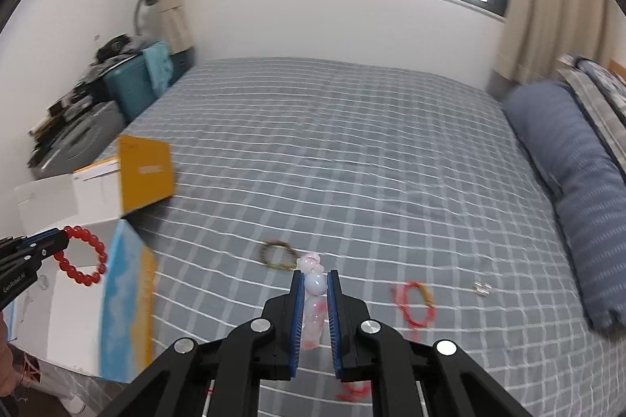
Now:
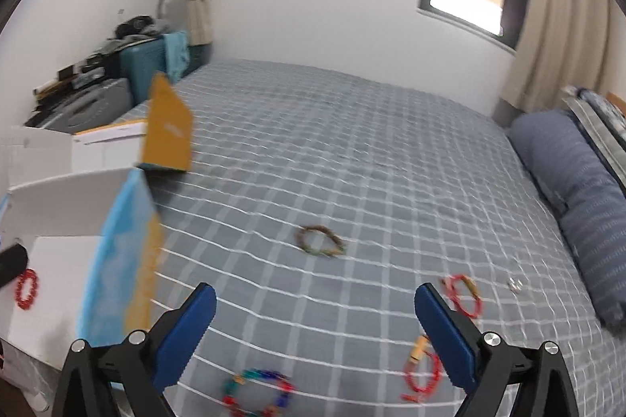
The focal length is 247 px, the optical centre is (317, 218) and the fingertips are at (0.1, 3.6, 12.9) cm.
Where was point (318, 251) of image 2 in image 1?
[278, 265]
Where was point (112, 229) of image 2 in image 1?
[111, 273]
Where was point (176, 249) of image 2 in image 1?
[166, 271]
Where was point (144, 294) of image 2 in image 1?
[146, 312]
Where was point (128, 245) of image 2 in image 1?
[126, 280]
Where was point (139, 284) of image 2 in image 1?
[140, 306]
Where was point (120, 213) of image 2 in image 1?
[115, 261]
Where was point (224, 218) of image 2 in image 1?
[201, 240]
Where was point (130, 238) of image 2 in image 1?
[127, 275]
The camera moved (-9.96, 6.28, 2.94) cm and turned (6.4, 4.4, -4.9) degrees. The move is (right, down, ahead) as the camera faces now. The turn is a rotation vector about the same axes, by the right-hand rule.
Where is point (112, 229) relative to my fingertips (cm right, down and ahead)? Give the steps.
Match in image 1: (111, 273)
Lens distortion: too large to triangulate
Estimated depth ≈ 16.4 cm
Right of the camera ≈ -18.4 cm
Down from the camera ≈ 1.1 cm
From the fingertips = (right, down, depth) - fingertips = (-18.4, 1.1, 16.4) - (0.1, 3.6, 12.9) = (-18.5, -2.5, 3.5) cm
Between the fingers? no
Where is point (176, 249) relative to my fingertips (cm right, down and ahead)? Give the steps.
Match in image 1: (166, 271)
Lens distortion: too large to triangulate
Estimated depth ≈ 29.1 cm
Right of the camera ≈ -19.0 cm
Down from the camera ≈ 4.2 cm
From the fingertips = (right, down, depth) - fingertips = (-19.0, 4.2, 29.1) - (0.1, 3.6, 12.9) = (-19.1, 0.6, 16.2) cm
Between the fingers? no
